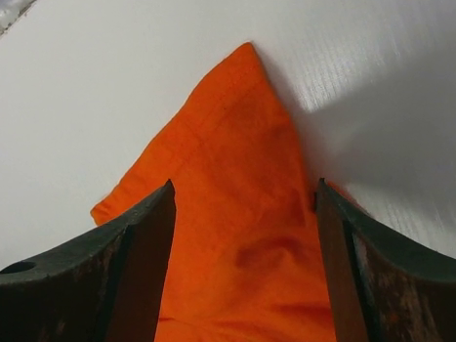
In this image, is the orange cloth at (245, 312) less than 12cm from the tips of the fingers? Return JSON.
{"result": true}

